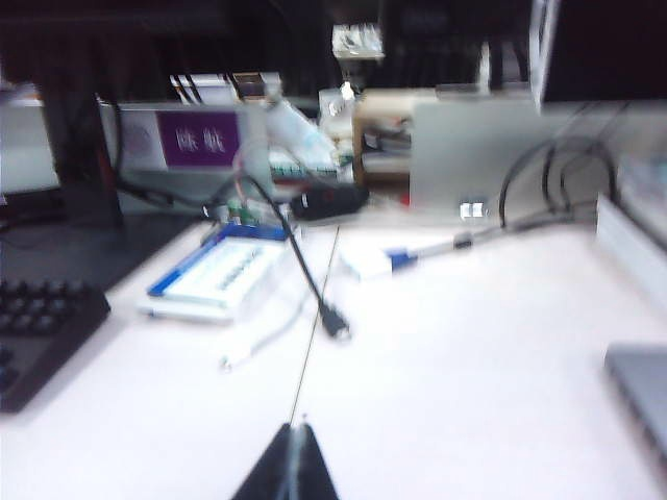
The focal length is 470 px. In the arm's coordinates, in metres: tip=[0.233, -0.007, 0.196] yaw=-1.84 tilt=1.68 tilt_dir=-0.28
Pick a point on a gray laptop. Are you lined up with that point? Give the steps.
Gray laptop: pixel (644, 388)
Where the gripper would land, going straight down: below the image
Error right in the image ≈ 0.208 m
Error up in the image ≈ 0.192 m
Image right, in the arm's axes = (cos(yaw), sin(yaw)) = (cos(-1.84), sin(-1.84)) = (-0.266, -0.964)
Image up, in the arm's axes = (-sin(yaw), cos(yaw)) = (0.964, -0.266)
Move = error right * image right + error up * image up = 0.208 * (-0.266, -0.964) + 0.192 * (0.964, -0.266) = (0.130, -0.252) m
Target = tip + move = (0.233, -0.007) + (0.130, -0.252) = (0.363, -0.259) m
Distance to move = sqrt(0.130^2 + (-0.252)^2) = 0.284 m
Lined up (within 0.02 m)? 0.284 >= 0.02, so no
